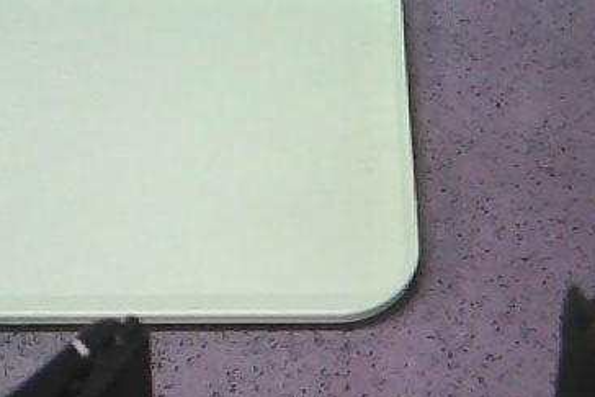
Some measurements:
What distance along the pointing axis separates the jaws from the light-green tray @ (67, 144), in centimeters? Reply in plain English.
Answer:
Projected onto the approach axis, the distance from the fingertips to the light-green tray @ (67, 144) comes to 28.0 cm.
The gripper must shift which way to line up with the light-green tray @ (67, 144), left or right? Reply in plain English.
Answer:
Relative to my fingers, the light-green tray @ (67, 144) is on my left.
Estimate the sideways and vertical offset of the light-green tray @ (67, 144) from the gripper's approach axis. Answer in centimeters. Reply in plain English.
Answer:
Aligning the claw with the light-green tray @ (67, 144) in the tool frame takes 13.8 cm left and 6.8 cm down.
